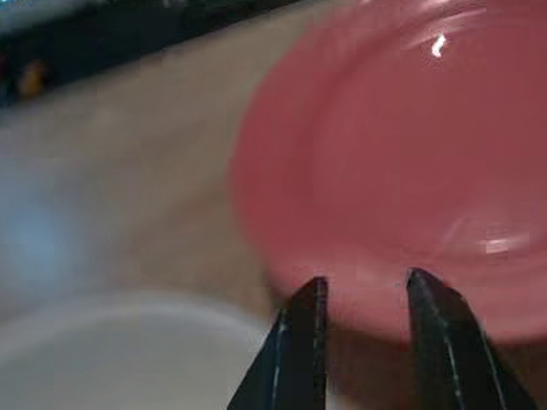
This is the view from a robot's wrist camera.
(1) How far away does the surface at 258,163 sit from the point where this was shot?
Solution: about 246 mm
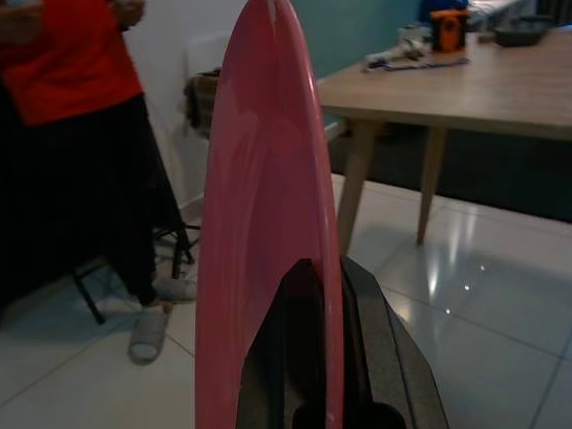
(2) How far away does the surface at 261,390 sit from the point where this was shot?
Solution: about 67 mm
